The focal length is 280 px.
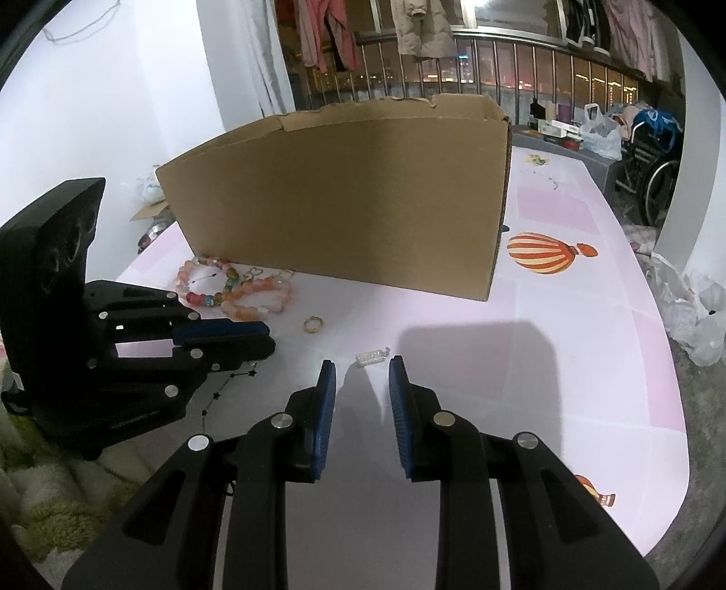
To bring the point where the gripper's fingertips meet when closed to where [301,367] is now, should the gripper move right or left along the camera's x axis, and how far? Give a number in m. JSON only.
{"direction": "left", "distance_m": 0.035}

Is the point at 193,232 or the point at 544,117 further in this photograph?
the point at 544,117

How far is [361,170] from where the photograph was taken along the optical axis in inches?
5.39

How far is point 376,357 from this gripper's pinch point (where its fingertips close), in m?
0.027

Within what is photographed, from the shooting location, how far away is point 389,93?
184.4cm

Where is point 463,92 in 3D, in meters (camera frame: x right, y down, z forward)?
(0.812, -1.625, 1.613)

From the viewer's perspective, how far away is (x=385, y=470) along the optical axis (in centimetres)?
11.0

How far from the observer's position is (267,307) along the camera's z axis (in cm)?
19.3

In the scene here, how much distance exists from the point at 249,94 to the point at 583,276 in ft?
5.148

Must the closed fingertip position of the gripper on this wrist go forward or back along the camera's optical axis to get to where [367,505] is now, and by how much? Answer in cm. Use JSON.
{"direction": "back", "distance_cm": 3.1}

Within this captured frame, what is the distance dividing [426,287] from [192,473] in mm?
165

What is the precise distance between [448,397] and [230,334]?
4.88 inches

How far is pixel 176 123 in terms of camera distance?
1068 millimetres

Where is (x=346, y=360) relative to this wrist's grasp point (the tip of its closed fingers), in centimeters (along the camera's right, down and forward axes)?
(-0.8, -0.3, 2.7)

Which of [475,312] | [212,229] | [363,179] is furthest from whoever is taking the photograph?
[212,229]

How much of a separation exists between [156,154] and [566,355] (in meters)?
1.924

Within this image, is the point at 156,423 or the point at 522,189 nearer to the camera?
the point at 156,423

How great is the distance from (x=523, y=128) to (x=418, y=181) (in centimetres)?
132.5

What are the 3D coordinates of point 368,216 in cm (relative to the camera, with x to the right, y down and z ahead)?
(0.5, -5.0, 15.8)

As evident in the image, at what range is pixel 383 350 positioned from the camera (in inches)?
6.21

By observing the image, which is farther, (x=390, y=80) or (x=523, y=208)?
(x=390, y=80)

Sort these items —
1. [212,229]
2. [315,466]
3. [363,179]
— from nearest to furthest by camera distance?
[315,466] → [363,179] → [212,229]

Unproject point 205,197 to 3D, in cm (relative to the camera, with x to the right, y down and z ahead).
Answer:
(-13.0, -8.8, 19.7)

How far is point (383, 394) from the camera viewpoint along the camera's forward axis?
0.138m

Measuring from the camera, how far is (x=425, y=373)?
0.142 meters

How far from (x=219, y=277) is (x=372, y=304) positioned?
15.5 centimetres

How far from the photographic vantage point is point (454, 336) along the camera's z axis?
0.155 metres
